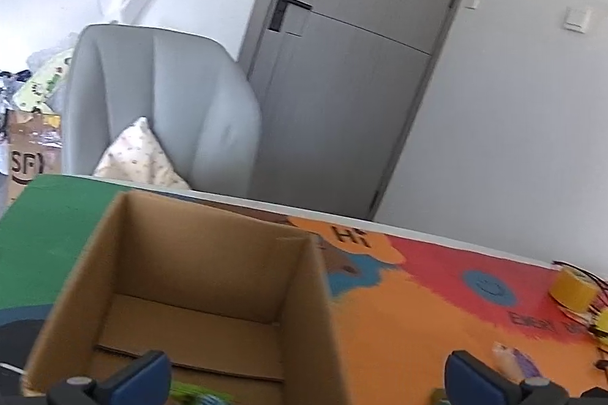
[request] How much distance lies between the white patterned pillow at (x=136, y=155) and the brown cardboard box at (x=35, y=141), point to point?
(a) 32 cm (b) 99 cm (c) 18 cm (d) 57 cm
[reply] b
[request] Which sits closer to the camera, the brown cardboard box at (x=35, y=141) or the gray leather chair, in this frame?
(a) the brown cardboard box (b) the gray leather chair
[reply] b
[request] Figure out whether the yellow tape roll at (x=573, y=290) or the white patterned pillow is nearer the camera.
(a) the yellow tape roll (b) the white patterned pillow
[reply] a
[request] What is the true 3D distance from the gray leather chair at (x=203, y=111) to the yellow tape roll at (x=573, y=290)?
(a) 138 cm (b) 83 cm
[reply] b
